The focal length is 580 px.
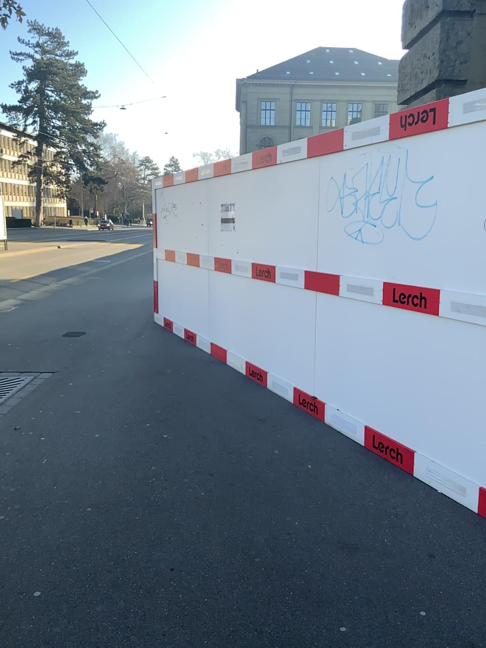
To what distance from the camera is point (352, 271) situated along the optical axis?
156 inches

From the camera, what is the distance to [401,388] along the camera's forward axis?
3573 millimetres

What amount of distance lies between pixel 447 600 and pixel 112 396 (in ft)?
10.6

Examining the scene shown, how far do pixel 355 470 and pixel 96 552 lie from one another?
1636mm

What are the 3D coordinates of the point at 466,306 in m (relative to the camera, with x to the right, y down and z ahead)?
(1.16, -0.09, 2.99)

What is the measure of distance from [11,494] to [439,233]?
9.15 ft

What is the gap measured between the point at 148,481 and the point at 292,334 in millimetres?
1880

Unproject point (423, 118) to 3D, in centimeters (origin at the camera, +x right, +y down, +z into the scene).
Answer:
(99, -113, 316)

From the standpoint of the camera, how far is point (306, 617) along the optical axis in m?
2.23

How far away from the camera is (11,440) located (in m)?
4.08

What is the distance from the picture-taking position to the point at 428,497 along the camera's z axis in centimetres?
324

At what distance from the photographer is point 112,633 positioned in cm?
215

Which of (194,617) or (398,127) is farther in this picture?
(398,127)

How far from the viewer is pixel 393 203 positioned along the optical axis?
138 inches

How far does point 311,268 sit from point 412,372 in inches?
51.7

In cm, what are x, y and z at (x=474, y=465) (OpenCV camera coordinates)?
(120, 73, 300)

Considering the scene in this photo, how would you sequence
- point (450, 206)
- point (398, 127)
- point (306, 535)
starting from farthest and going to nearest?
point (398, 127) > point (450, 206) > point (306, 535)

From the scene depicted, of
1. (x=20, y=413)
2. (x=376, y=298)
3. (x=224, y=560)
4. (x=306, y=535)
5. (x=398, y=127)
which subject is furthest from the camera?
(x=20, y=413)

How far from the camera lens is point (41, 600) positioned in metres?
2.34

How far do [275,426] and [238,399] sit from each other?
24.9 inches

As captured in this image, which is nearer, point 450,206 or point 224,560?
point 224,560

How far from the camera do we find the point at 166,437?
4.08m

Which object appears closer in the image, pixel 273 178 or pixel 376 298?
pixel 376 298
